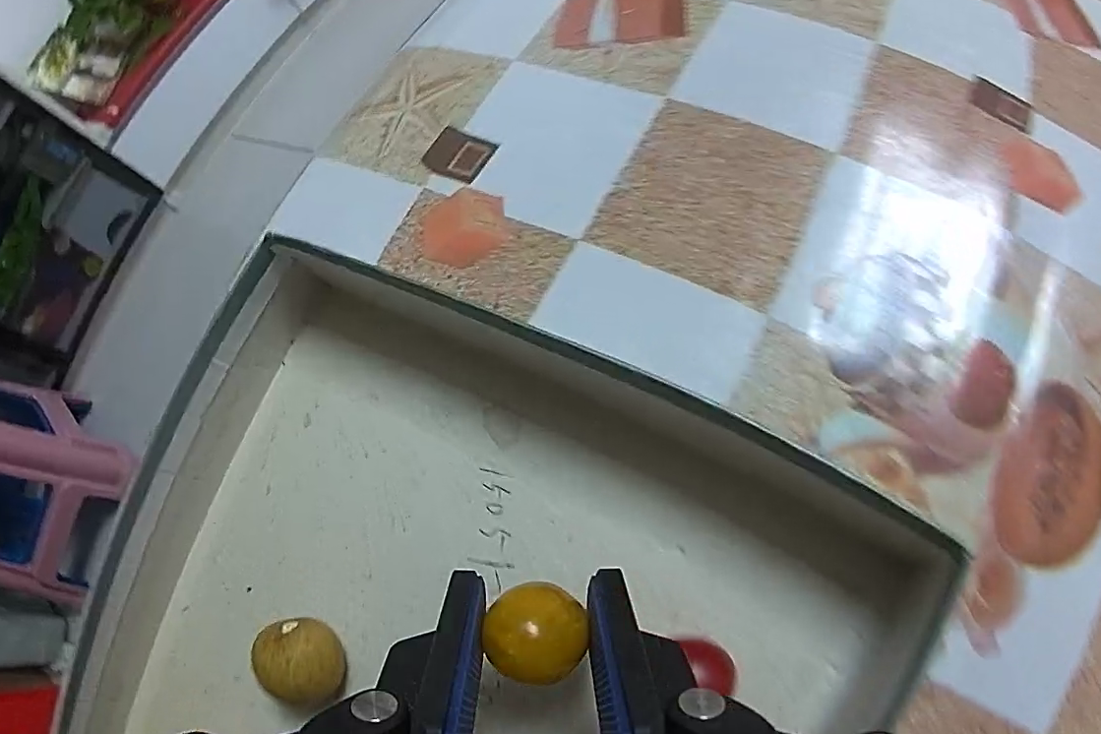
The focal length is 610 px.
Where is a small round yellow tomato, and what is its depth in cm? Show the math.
Pixel: (535, 633)
Endpoints: (535, 581), (535, 686)
Apparent size = 686 − 581 = 105 px
True size ≈ 2.0 cm
Distance from the camera = focal length × true size / apparent size = 610 × 2.0 / 105 = 11.6 cm
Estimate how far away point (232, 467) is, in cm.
19.4
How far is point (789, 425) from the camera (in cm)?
14.7
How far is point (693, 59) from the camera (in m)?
0.182
